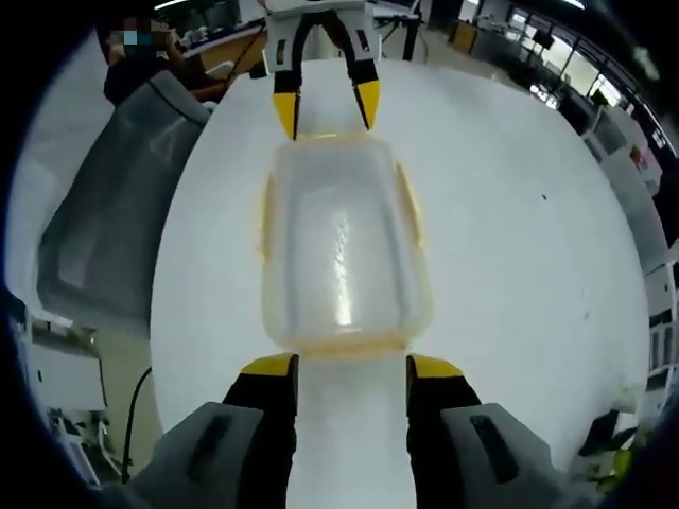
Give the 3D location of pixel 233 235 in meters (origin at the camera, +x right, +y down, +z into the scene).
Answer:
(-0.128, -0.025, 0.227)

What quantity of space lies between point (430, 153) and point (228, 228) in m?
0.278

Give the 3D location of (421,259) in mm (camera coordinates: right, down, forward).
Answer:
(73, 1, 218)

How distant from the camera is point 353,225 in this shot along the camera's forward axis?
0.231 meters

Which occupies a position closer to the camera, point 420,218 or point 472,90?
point 420,218

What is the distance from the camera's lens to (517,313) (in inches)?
7.67

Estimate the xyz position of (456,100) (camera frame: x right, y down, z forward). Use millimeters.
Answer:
(227, -334, 346)

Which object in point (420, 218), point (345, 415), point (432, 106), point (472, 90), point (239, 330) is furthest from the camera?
point (472, 90)

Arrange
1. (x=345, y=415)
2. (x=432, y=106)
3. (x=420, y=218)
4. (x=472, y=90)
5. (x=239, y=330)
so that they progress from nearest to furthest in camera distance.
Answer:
(x=345, y=415) < (x=239, y=330) < (x=420, y=218) < (x=432, y=106) < (x=472, y=90)

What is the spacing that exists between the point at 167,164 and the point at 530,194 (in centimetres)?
60.2

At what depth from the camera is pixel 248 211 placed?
23.8 centimetres

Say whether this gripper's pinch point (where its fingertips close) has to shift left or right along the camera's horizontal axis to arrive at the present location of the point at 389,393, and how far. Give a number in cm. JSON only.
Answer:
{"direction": "right", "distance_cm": 2.5}

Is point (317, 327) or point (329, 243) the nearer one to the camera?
point (317, 327)

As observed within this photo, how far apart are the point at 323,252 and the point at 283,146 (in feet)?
0.569

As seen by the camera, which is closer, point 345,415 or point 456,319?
point 345,415

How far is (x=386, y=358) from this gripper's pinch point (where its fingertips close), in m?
0.070

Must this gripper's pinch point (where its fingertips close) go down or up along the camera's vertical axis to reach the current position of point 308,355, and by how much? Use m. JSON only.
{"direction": "down", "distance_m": 0.031}

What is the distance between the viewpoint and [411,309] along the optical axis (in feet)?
0.656

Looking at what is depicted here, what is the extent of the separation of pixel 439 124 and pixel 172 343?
487mm

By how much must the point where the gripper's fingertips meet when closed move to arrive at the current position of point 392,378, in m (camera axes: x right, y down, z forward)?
(0.027, 0.051, 0.050)

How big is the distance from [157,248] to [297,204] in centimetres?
23.3

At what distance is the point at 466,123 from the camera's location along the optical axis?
0.311 metres

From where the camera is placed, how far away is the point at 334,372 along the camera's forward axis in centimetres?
18.0

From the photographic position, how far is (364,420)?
0.163 m

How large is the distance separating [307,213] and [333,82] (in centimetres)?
33.4

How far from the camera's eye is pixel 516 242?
8.91 inches

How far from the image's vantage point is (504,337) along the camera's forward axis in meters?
0.186
